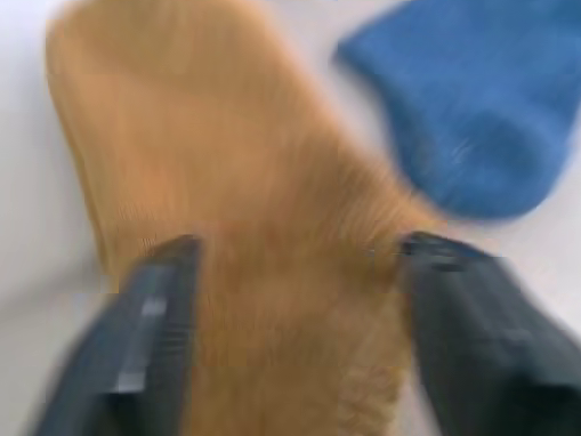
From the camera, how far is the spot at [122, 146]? 12.5 cm from the camera.
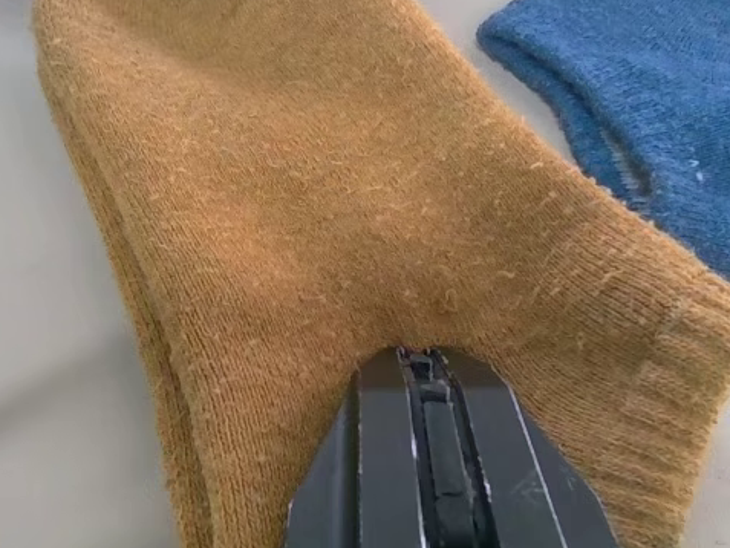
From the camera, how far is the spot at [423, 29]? 12.3 cm from the camera.
